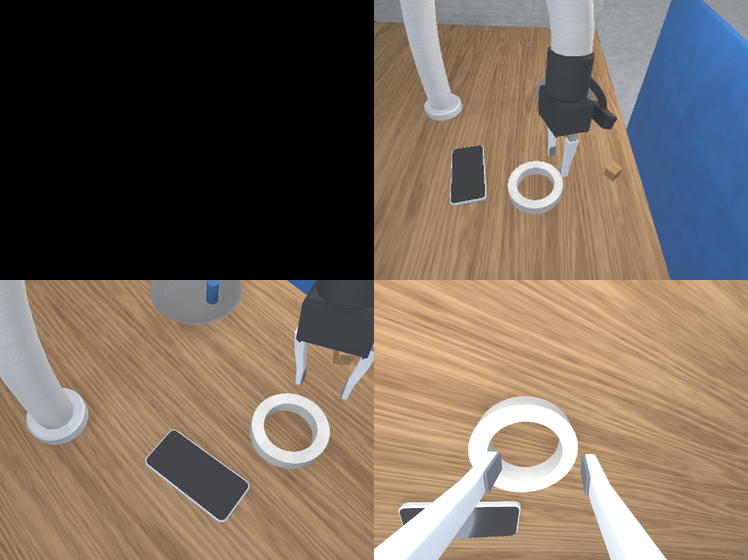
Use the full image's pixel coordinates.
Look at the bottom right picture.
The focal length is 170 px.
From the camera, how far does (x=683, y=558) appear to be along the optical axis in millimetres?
421

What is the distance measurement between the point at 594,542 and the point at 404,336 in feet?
1.303

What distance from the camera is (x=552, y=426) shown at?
0.163 meters

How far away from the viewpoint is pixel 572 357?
160 millimetres

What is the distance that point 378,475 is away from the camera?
0.181 metres

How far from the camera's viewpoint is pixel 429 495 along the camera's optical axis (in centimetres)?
20.4

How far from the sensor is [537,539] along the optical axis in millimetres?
281

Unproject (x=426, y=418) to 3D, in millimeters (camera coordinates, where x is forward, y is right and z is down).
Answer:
(163, -132, -1)

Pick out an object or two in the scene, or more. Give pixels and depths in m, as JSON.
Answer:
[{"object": "phone", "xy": [479, 519], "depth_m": 0.226}]

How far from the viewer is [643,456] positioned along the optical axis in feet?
0.776

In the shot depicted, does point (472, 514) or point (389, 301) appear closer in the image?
point (389, 301)

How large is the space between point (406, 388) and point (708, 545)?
0.661 m

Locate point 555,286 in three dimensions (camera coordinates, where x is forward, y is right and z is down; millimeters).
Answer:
(134, -4, -108)

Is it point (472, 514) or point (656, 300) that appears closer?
point (656, 300)

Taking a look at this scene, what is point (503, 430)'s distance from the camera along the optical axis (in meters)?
0.183

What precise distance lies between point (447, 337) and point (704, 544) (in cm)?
63.6

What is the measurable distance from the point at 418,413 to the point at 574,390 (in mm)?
154

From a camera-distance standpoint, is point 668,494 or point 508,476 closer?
point 508,476
